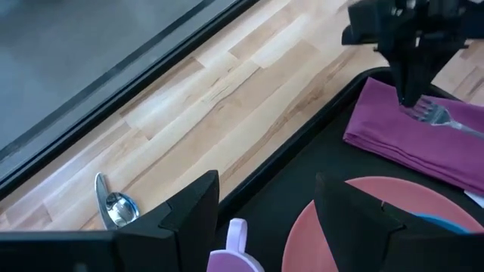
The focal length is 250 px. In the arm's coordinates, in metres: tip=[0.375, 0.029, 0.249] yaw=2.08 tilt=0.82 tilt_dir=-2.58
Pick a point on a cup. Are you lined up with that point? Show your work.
Cup: at (229, 260)
Spot straight below the gripper: (262, 236)
Error right in the image ≈ -0.035 m
Error up in the image ≈ -0.030 m
Image right, in the arm's axes = (cos(yaw), sin(yaw)) = (cos(2.08), sin(2.08)) = (-0.487, 0.873)
Image up, in the arm's axes = (-sin(yaw), cos(yaw)) = (-0.873, -0.487)
Move = error right × image right + error up × image up = -0.035 × (-0.487, 0.873) + (-0.030) × (-0.873, -0.487) = (0.043, -0.016) m
New position = tip + move = (0.375, 0.029) + (0.043, -0.016) = (0.418, 0.013) m
Distance to move = √(0.043² + (-0.016)²) = 0.046 m
Lined up (within 0.02 m)? 0.046 ≥ 0.02, so no
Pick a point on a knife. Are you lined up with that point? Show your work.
Knife: at (100, 182)
Spot straight below the gripper: (262, 236)
Error right in the image ≈ -0.255 m
Error up in the image ≈ 0.082 m
Image right, in the arm's axes = (cos(yaw), sin(yaw)) = (cos(2.08), sin(2.08)) = (-0.487, 0.873)
Image up, in the arm's axes = (-sin(yaw), cos(yaw)) = (-0.873, -0.487)
Move = error right × image right + error up × image up = -0.255 × (-0.487, 0.873) + 0.082 × (-0.873, -0.487) = (0.053, -0.263) m
New position = tip + move = (0.375, 0.029) + (0.053, -0.263) = (0.428, -0.234) m
Distance to move = √(0.053² + (-0.263)²) = 0.268 m
Lined up (within 0.02 m)? 0.268 ≥ 0.02, so no
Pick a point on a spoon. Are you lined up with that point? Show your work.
Spoon: at (118, 207)
Spot straight below the gripper: (262, 236)
Error right in the image ≈ -0.198 m
Error up in the image ≈ 0.036 m
Image right, in the arm's axes = (cos(yaw), sin(yaw)) = (cos(2.08), sin(2.08)) = (-0.487, 0.873)
Image up, in the arm's axes = (-sin(yaw), cos(yaw)) = (-0.873, -0.487)
Move = error right × image right + error up × image up = -0.198 × (-0.487, 0.873) + 0.036 × (-0.873, -0.487) = (0.065, -0.190) m
New position = tip + move = (0.375, 0.029) + (0.065, -0.190) = (0.440, -0.161) m
Distance to move = √(0.065² + (-0.190)²) = 0.201 m
Lined up (within 0.02 m)? 0.201 ≥ 0.02, so no
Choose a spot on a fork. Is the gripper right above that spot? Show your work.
Fork: at (427, 112)
Spot straight below the gripper: (262, 236)
Error right in the image ≈ 0.229 m
Error up in the image ≈ 0.148 m
Image right, in the arm's axes = (cos(yaw), sin(yaw)) = (cos(2.08), sin(2.08)) = (-0.487, 0.873)
Image up, in the arm's axes = (-sin(yaw), cos(yaw)) = (-0.873, -0.487)
Move = error right × image right + error up × image up = 0.229 × (-0.487, 0.873) + 0.148 × (-0.873, -0.487) = (-0.241, 0.128) m
New position = tip + move = (0.375, 0.029) + (-0.241, 0.128) = (0.134, 0.157) m
Distance to move = √((-0.241)² + 0.128²) = 0.273 m
Lined up (within 0.02 m)? 0.273 ≥ 0.02, so no
